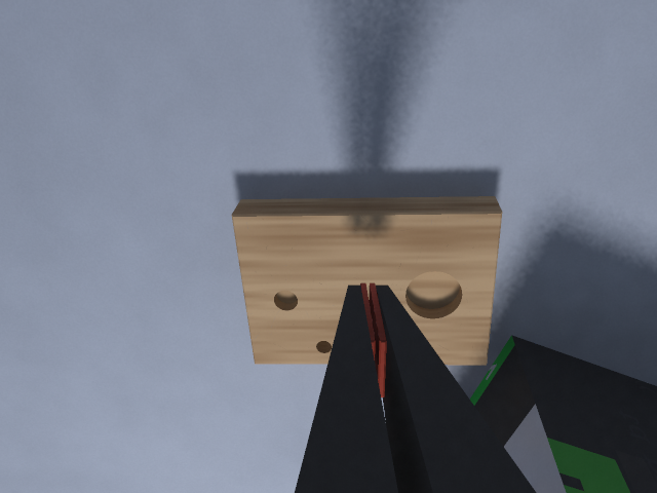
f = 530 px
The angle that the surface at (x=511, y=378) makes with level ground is 90°.
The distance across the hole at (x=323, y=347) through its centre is 0.5 cm.
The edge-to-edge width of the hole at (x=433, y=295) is 1.8 cm.
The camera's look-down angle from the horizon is 62°.
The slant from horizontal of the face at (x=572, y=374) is 90°.
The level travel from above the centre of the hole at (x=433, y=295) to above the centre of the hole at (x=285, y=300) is 4.9 cm.
